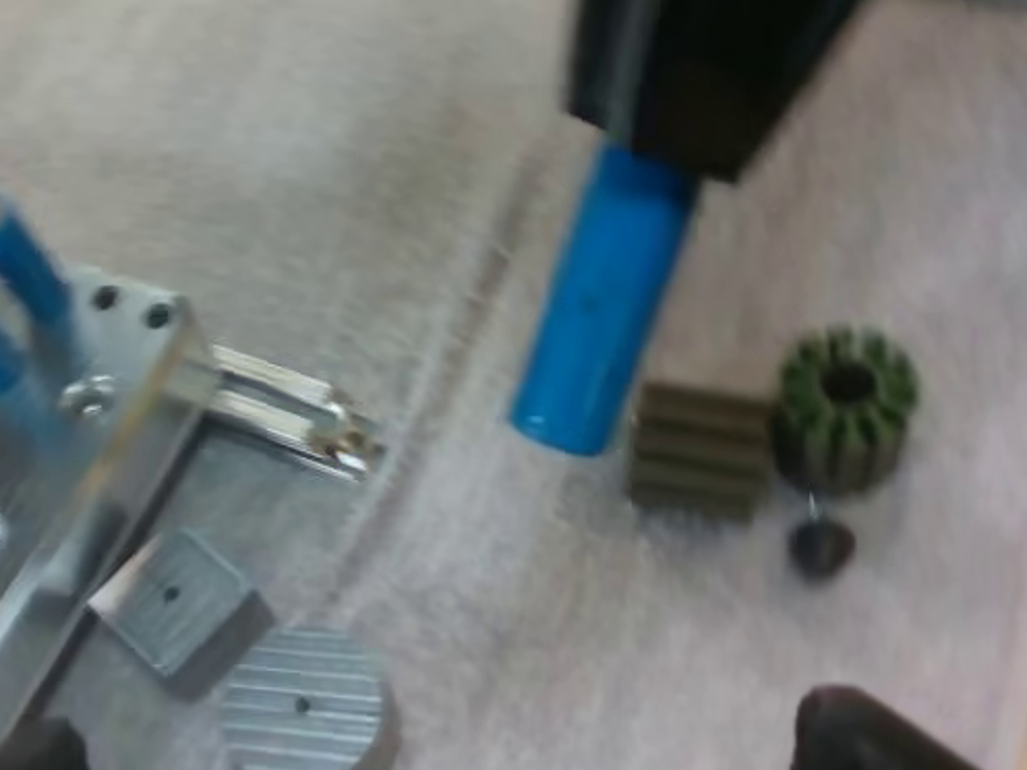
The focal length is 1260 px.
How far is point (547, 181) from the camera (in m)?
0.49
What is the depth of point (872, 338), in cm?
38.7
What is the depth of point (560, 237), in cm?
47.5
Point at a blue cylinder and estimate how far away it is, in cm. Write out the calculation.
Pixel: (618, 263)
Edges: (554, 285), (652, 321)
Size in the image = √((652 − 554)² + (321 − 285)²) = 104 px
Actual size ≈ 1.6 cm
Depth = focal length × actual size ÷ size in the image = 1260 × 1.6 ÷ 104 = 19.4 cm
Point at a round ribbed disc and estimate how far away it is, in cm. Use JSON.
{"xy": [309, 704], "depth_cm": 37.7}
